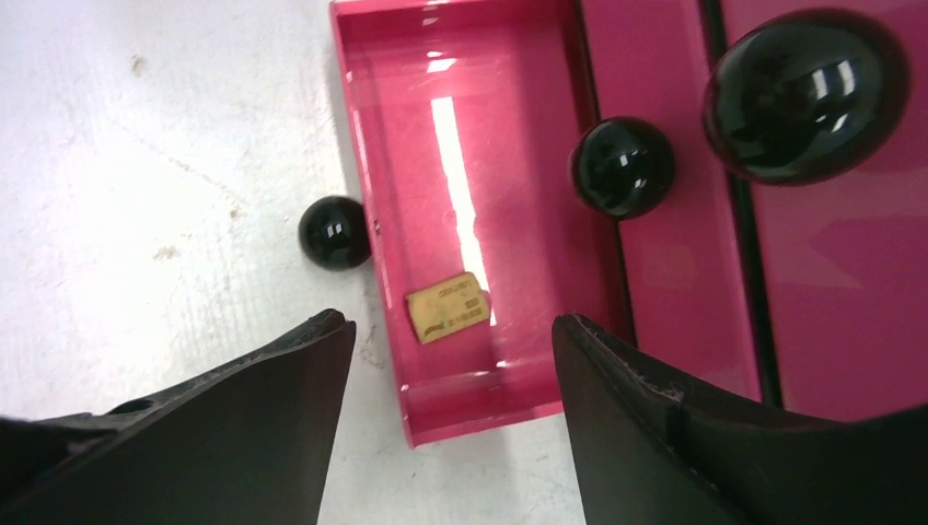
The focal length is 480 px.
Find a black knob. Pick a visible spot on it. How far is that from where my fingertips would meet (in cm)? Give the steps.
Where the fingertips would meet: at (450, 320), depth ≈ 14.9 cm
Black knob: at (623, 153), depth ≈ 13.1 cm
Forward = object depth − fingertip depth = 13.1 − 14.9 = -1.8 cm
Right of the fingertips ≈ 4.8 cm
Down from the fingertips ≈ -4.8 cm
Total distance = √(forward² + right² + down²) = √((-1.8)² + 4.8² + (-4.8)²) = 7.0 cm
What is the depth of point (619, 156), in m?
0.131
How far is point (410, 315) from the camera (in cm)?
20.0
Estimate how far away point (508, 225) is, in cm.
21.9
